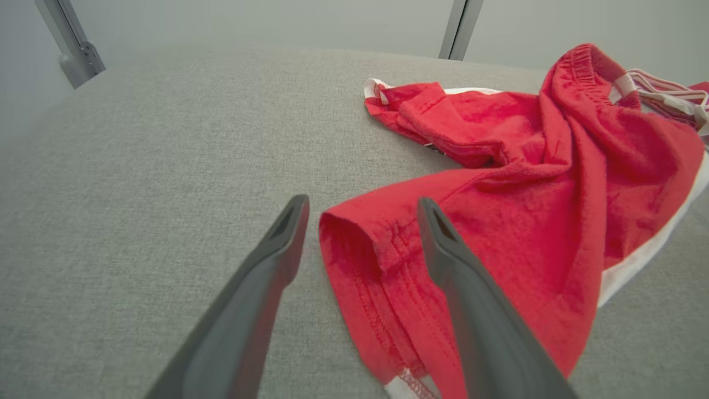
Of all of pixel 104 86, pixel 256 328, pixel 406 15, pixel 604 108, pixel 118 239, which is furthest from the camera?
pixel 406 15

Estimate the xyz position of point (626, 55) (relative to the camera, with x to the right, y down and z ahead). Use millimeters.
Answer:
(840, -417, 783)

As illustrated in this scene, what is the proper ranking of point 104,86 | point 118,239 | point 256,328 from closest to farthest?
point 256,328 → point 118,239 → point 104,86

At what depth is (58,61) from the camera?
1.883 feet

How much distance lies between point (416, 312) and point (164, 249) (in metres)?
0.147

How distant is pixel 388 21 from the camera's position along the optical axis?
712 mm

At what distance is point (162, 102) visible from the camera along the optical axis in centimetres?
25.8

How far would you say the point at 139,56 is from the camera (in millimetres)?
359

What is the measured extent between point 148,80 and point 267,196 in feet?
0.775

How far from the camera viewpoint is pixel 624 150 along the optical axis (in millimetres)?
187

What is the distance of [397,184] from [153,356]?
0.154 m

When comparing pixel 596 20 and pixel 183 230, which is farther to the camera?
pixel 596 20

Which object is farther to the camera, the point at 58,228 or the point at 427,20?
the point at 427,20

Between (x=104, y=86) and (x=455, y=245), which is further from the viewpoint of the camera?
(x=104, y=86)

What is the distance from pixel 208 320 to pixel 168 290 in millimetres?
109

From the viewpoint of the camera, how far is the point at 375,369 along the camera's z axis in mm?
131

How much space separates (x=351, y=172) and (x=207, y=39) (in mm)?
746

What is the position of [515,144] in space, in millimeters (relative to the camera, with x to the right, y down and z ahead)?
(114, -32, 187)

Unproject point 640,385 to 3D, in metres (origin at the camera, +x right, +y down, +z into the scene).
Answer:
(0.164, 0.111, 0.141)

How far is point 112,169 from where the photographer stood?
0.632ft

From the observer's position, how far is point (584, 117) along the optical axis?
0.675 ft

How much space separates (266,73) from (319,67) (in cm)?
6.6

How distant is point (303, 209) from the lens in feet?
0.317
